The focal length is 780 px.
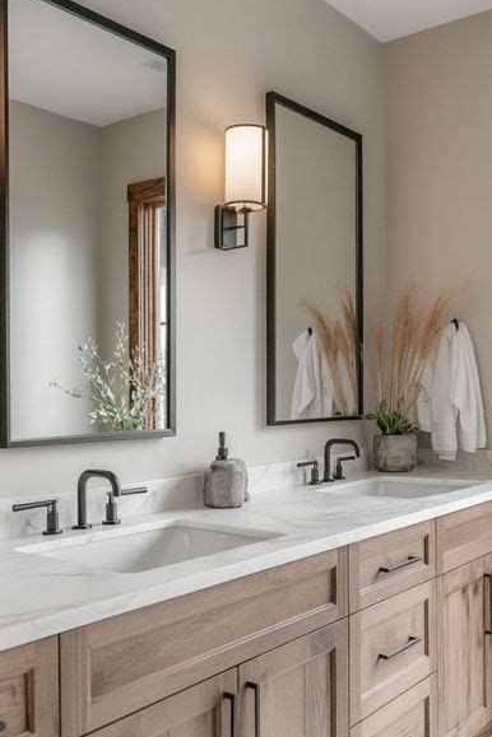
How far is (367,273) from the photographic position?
10.7 ft

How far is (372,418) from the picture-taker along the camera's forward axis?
313cm

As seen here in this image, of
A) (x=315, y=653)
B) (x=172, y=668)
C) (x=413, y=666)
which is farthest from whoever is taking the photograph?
(x=413, y=666)

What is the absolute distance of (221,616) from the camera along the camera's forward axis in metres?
1.53

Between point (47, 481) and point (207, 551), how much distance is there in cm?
44

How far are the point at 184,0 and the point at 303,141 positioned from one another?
0.68 m

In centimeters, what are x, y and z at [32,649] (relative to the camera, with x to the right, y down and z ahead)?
(-32, 42, 117)

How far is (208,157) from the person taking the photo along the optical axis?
2.42 metres

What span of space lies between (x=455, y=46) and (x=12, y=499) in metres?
2.56

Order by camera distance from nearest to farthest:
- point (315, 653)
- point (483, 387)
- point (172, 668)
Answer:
point (172, 668) < point (315, 653) < point (483, 387)

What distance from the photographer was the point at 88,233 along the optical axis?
2.03 metres

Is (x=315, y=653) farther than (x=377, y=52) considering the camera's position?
No

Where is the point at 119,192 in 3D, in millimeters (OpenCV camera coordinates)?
(-345, -479, 2124)

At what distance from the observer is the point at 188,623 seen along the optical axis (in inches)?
57.2

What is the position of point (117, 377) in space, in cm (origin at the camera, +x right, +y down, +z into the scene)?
(-34, 2, 210)

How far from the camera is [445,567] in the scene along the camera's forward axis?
235cm

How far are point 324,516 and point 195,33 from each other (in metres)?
1.51

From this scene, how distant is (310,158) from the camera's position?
2.88m

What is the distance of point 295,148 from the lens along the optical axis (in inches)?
110

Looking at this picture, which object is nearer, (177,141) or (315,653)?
(315,653)

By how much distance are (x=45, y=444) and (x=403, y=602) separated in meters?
1.06

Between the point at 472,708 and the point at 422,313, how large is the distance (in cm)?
152
